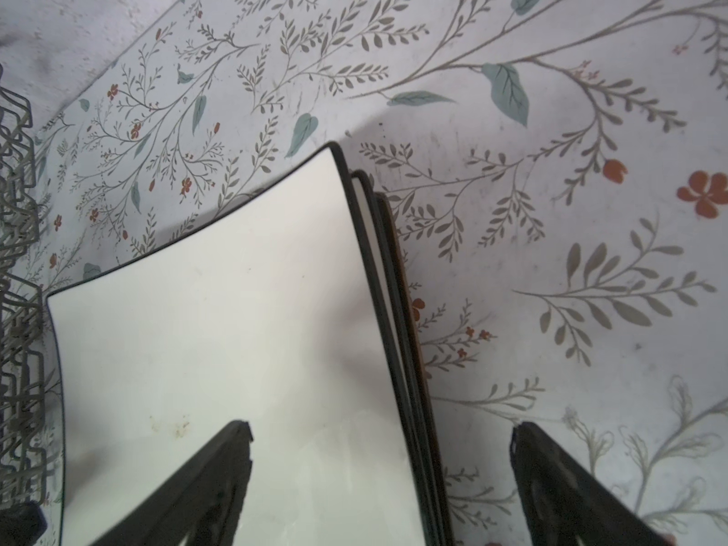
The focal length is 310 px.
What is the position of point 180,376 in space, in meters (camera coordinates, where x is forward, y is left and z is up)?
(0.169, 0.095, -0.050)

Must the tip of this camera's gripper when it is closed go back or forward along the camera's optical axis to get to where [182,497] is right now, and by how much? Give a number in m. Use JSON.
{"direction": "back", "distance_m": 0.027}

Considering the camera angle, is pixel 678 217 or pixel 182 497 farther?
pixel 678 217

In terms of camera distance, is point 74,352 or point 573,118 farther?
point 74,352

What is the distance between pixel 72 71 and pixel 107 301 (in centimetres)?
38.0

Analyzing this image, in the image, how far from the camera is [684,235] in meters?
0.111

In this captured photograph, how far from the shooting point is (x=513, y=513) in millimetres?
128

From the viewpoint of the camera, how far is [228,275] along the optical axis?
156 millimetres

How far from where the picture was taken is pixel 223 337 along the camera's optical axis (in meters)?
0.157

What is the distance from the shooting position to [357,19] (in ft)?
0.649

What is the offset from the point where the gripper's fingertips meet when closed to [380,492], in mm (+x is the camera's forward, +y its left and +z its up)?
(20, -1, -28)

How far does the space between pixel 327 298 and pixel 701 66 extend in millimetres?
177

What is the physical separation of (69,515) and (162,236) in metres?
0.177

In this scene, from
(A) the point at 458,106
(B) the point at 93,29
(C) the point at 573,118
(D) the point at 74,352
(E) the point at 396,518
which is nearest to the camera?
(E) the point at 396,518

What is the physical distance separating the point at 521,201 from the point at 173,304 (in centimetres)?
18.7

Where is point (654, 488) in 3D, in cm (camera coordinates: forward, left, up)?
(10.8, -10.8, -7.5)

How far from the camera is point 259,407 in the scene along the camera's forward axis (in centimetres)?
14.5

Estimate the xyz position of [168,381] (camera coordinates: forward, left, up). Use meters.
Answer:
(0.172, 0.104, -0.054)

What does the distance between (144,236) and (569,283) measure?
0.321m

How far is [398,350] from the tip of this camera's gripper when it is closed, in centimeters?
2.9

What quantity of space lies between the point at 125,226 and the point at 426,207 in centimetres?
28.4

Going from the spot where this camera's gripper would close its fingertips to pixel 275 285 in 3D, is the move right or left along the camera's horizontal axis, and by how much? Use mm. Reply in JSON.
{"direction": "left", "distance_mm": 45}

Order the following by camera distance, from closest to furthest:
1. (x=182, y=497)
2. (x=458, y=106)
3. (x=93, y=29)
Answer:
(x=182, y=497), (x=458, y=106), (x=93, y=29)

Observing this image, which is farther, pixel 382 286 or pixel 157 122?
pixel 157 122

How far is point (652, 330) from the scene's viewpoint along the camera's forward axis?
113 millimetres

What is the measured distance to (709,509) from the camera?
101mm

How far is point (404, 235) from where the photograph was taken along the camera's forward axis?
0.165 metres
